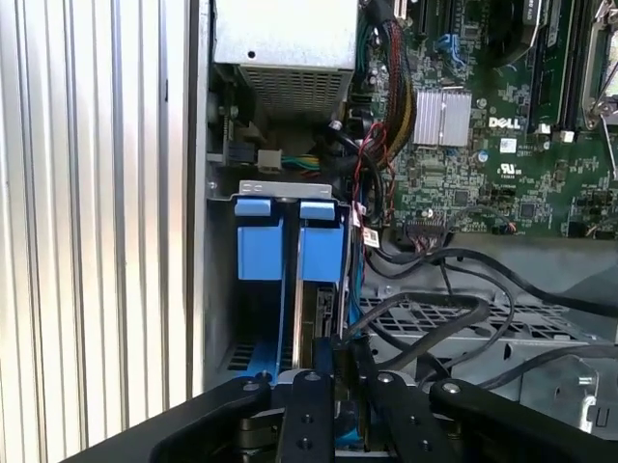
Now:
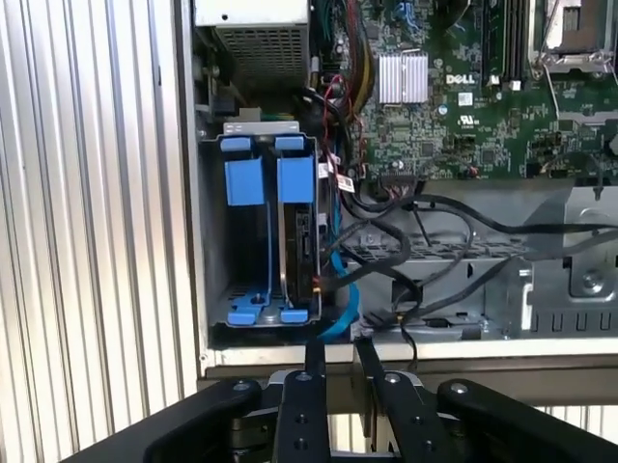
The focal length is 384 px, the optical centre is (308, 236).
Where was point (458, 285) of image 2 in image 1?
[492, 369]
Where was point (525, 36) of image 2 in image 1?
[582, 81]
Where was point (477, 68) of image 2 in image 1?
[524, 111]
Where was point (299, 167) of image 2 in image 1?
[327, 240]
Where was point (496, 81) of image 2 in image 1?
[547, 130]
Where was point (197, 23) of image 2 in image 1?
[217, 59]
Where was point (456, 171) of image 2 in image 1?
[490, 224]
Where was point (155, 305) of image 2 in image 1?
[145, 348]
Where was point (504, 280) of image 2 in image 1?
[552, 374]
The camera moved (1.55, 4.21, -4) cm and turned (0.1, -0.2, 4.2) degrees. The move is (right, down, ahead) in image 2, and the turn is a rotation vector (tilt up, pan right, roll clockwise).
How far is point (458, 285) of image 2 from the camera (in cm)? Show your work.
In image 1: (492, 369)
Lens distortion: small
Without the rotation = (492, 369) rotated by (-0.1, 0.2, -4.2) degrees = (503, 356)
Parallax in y = 356 − 285 = 71 px
Pixels from centre = 356 − 236 = 120 px
Depth = (focal length × move down − pixels from centre × move ahead) ÷ parallax = (384 × 4.21 − 120 × (-4)) ÷ 71 = (1616.64 − (-480)) ÷ 71 = 2096.64 ÷ 71 = 29.5 cm
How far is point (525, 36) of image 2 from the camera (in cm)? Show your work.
In image 1: (582, 81)
Lens distortion: small
Without the rotation = (582, 81) rotated by (-0.1, 0.2, -4.2) degrees = (572, 62)
Parallax in x = 572 − 525 = 47 px
Pixels from centre = 572 − 308 = 264 px
Depth = (focal length × move right − pixels from centre × move ahead) ÷ parallax = (384 × 1.55 − 264 × (-4)) ÷ 47 = (595.2 − (-1056)) ÷ 47 = 1651.2 ÷ 47 = 35.1 cm
